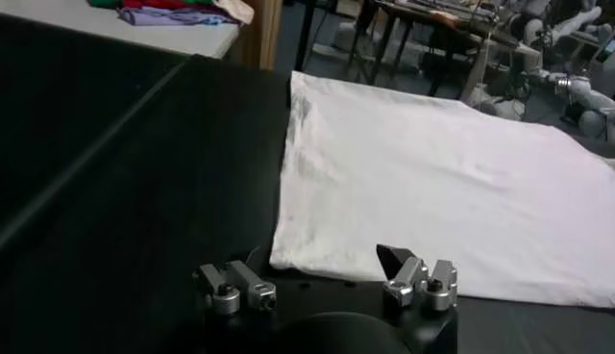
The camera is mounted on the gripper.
the surface at (179,61) distance from the surface at (592,126): 1967 millimeters
depth to the surface at (293,95): 523 millimeters
the surface at (192,139)/the surface at (592,126) closer to camera: The surface at (192,139)
the surface at (157,322) to the surface at (373,266) dist: 178 millimeters
point-to-point distance the surface at (293,95)–the surface at (192,139): 206 millimeters
the surface at (157,322) depth value: 212 millimeters
